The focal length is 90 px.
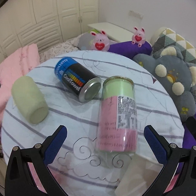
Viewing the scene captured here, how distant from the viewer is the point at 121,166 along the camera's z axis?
138mm

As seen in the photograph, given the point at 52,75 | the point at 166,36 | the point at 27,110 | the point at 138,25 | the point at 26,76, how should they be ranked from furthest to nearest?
the point at 138,25, the point at 166,36, the point at 52,75, the point at 26,76, the point at 27,110

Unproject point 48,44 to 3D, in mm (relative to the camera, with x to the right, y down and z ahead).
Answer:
(-935, -987, 1317)

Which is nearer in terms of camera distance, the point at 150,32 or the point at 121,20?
the point at 150,32

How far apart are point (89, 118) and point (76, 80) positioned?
3.18 inches

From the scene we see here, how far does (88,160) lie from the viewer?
147 millimetres

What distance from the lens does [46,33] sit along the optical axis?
3.741ft

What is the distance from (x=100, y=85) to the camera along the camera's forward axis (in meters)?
0.196

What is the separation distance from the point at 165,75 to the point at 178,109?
249 mm

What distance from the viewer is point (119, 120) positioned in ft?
0.404

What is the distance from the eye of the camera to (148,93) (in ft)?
0.712

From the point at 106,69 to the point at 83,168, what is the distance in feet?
0.824

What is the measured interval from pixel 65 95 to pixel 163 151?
0.716ft

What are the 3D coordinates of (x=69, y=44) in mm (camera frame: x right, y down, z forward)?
(-414, -744, 1112)

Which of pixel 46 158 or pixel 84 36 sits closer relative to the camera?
pixel 46 158

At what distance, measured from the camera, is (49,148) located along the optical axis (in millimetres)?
67

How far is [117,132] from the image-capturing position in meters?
0.117
